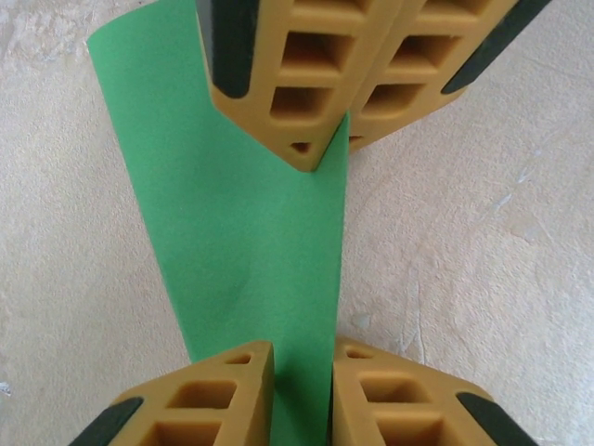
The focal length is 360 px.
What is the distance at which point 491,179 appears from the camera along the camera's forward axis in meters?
0.099

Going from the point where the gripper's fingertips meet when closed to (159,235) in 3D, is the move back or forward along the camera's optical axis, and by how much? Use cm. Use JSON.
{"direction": "forward", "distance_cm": 2.5}

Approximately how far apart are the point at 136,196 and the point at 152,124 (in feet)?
0.089

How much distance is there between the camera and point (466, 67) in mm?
63

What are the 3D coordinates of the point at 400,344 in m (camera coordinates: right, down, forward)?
(0.028, 0.032, 0.093)

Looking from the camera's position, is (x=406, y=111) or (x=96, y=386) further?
(x=96, y=386)

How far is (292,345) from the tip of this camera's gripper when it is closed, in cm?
0.4

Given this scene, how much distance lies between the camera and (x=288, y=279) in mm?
98

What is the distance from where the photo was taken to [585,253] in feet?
0.290

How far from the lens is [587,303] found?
85mm

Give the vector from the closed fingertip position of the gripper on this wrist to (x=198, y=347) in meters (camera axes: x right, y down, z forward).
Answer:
(-0.028, 0.003, 0.011)

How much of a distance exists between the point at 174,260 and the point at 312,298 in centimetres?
5.0

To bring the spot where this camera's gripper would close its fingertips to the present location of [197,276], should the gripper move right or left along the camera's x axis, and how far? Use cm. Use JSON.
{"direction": "left", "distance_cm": 3.0}

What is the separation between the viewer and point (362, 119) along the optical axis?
7.1 cm

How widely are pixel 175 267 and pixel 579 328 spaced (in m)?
0.109

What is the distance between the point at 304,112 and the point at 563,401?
86 mm

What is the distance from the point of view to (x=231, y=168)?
0.116m

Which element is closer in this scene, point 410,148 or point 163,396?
point 163,396

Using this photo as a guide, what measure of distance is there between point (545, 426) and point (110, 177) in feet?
0.486

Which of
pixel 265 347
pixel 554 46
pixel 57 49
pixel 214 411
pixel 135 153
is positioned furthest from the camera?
pixel 57 49

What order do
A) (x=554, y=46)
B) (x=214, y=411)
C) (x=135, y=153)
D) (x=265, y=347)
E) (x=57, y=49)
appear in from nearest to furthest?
(x=214, y=411) < (x=265, y=347) < (x=554, y=46) < (x=135, y=153) < (x=57, y=49)

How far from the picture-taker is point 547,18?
0.109 metres

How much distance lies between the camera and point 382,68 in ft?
0.193

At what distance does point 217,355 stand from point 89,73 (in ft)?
0.448

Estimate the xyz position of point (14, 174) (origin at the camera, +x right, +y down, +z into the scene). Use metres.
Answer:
(-0.114, -0.019, 0.146)

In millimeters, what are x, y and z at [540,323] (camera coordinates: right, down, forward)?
(60, 25, 86)

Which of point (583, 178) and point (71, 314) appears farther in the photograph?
point (71, 314)
